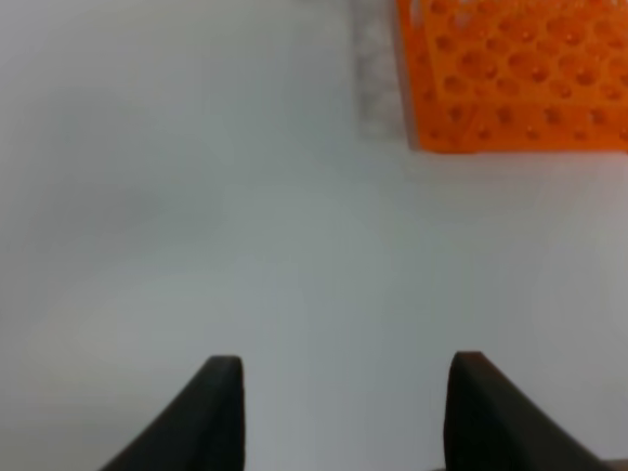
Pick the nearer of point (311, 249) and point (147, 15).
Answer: point (311, 249)
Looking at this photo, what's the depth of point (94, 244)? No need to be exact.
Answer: 0.42 m
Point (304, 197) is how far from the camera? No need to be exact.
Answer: 0.46 m
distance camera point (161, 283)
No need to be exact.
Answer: 0.42 m
